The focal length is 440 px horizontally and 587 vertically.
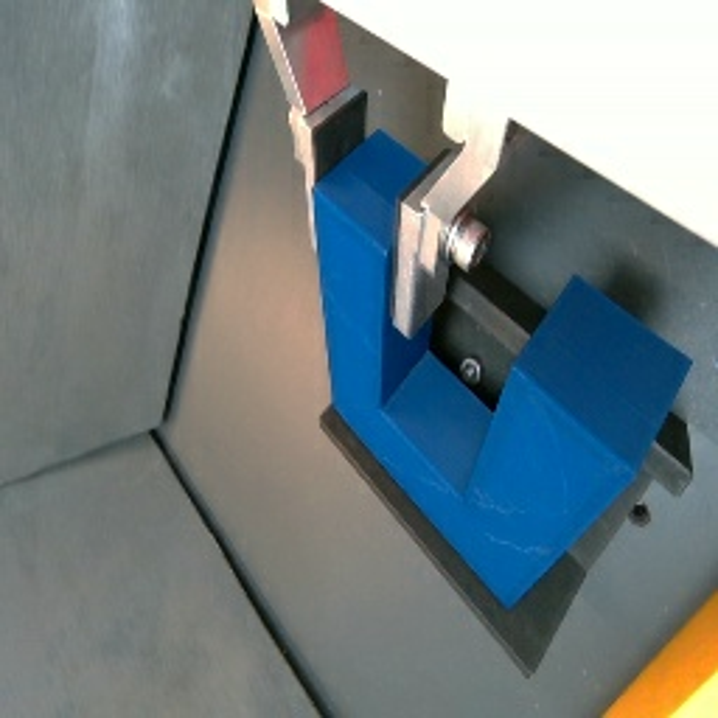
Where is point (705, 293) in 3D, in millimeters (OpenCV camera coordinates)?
(125, -17, 152)

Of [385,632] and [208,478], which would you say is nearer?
[385,632]

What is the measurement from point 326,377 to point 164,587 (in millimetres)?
182

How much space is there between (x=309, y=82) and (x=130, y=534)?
1.030 ft

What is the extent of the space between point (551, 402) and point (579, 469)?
0.61 inches

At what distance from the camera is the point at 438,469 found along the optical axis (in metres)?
0.17

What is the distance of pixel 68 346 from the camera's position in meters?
0.33

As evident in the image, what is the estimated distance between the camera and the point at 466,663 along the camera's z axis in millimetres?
221

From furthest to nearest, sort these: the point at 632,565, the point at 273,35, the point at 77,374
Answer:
the point at 77,374 → the point at 632,565 → the point at 273,35

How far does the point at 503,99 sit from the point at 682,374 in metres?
0.07

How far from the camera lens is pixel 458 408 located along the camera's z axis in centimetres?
17.5

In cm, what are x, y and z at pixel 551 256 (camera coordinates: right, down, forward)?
(8.3, -3.2, 18.1)

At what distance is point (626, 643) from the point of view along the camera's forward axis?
0.583 feet

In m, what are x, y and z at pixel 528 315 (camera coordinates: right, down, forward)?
(0.065, -0.012, 0.161)

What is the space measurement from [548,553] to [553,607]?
5.3 cm

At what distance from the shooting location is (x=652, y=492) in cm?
16.8

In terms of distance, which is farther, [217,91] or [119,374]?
[119,374]

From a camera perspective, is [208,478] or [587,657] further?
[208,478]

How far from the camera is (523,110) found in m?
0.07

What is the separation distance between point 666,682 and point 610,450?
10.7 centimetres

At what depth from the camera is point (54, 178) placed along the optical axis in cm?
28.1

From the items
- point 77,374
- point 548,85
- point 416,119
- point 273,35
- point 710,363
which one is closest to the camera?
point 548,85

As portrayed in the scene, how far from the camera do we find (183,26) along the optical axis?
0.25 m
